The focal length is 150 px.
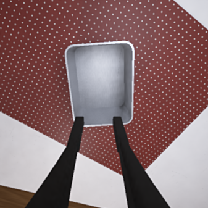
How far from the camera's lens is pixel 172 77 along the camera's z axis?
11.36 inches

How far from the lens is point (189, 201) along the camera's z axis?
1.359 ft

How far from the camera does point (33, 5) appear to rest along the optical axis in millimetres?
237

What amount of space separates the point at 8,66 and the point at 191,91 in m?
0.36

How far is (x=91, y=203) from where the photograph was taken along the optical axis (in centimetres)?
40.9

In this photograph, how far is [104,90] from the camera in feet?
0.95

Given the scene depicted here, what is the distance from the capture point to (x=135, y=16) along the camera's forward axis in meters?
0.25

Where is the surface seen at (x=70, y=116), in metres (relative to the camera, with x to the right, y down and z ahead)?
(-0.072, 0.028, 0.311)

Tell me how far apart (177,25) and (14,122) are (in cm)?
37.5

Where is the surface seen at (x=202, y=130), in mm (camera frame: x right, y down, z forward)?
(219, 59, 335)

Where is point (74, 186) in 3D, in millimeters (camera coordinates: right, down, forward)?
(-79, 216, 384)

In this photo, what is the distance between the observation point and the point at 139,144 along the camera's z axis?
0.34 metres

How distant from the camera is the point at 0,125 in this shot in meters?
0.32

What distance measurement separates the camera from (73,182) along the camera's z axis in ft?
1.25
